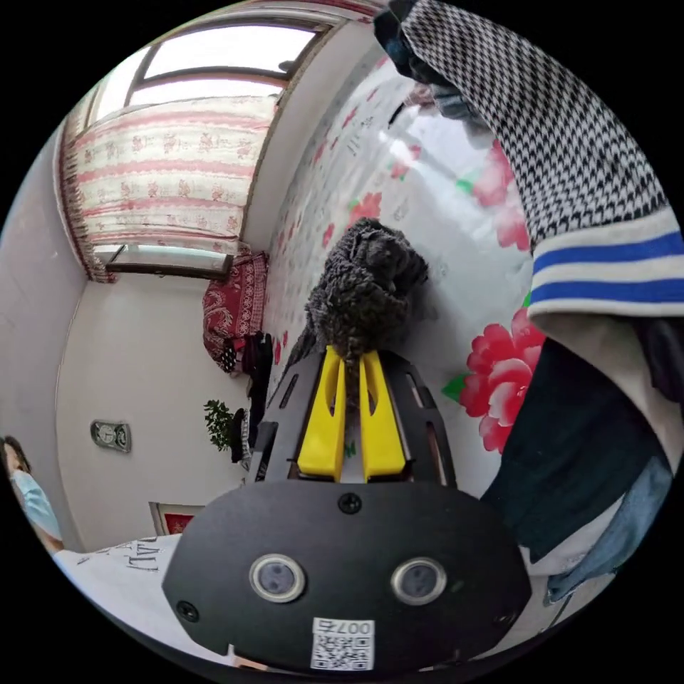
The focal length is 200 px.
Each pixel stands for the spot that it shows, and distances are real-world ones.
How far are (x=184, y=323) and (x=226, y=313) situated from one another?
90.2 cm

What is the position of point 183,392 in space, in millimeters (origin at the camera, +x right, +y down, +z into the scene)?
(-2019, 543, 2124)

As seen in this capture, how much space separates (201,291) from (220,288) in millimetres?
718

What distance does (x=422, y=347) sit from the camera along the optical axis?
28.2 centimetres

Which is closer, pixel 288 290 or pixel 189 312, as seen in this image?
pixel 288 290

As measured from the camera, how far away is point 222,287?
216.2cm

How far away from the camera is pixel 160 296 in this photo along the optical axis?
2.194 meters

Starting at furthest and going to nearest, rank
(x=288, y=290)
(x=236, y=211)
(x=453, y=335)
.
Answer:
(x=236, y=211)
(x=288, y=290)
(x=453, y=335)

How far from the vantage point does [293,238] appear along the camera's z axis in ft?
4.231

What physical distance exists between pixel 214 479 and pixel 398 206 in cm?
304.3

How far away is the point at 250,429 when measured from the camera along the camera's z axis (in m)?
1.438

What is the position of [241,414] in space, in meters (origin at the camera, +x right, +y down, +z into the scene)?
(-0.800, 0.528, 1.504)

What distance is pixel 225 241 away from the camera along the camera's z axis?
6.976 ft

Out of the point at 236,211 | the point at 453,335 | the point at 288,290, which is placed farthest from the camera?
the point at 236,211

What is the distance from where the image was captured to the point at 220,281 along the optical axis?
217.0 cm

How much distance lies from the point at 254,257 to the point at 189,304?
3.914 ft

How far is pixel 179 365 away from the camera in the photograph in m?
2.178

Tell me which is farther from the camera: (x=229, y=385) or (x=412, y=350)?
(x=229, y=385)

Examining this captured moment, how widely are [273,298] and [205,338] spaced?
121.5cm

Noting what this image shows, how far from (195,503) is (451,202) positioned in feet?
10.863

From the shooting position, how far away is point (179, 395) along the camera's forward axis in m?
2.087

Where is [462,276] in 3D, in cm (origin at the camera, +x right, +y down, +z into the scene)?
(16.7, -9.9, 23.1)

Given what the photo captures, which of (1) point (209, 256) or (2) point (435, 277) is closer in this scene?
(2) point (435, 277)
